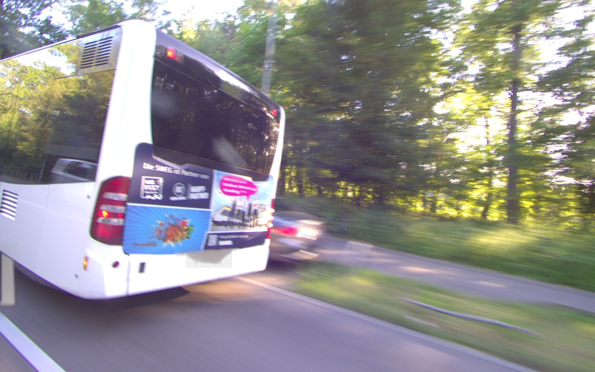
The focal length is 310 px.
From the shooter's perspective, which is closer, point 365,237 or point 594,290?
point 594,290

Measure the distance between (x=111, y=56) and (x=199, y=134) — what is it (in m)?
1.15

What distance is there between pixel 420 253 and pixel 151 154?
8.21 meters

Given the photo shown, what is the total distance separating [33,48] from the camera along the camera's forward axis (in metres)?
3.75

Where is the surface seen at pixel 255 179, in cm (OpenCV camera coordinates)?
(-47, -16, 331)

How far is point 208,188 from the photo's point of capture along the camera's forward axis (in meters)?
2.72

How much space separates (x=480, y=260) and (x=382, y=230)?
2766 millimetres

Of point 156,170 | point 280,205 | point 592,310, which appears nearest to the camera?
point 156,170

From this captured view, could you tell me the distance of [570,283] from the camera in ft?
23.4

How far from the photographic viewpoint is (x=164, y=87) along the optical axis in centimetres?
238

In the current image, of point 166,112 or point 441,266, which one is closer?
point 166,112

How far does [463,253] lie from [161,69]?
8.54 meters

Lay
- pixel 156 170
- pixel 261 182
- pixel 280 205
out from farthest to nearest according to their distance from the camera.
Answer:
pixel 280 205 → pixel 261 182 → pixel 156 170

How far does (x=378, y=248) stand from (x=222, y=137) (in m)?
7.45

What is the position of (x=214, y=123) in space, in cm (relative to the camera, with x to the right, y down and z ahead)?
(-73, -59, 262)

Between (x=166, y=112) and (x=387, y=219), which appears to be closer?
(x=166, y=112)

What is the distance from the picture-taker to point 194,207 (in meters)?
2.60

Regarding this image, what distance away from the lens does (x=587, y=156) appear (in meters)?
12.1

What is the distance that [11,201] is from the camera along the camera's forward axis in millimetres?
3632

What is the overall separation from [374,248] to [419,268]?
192 cm

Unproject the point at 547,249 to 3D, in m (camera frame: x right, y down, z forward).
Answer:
(5.96, 1.26, 7.33)

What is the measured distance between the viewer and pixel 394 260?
7832mm

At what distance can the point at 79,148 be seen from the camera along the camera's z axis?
312cm
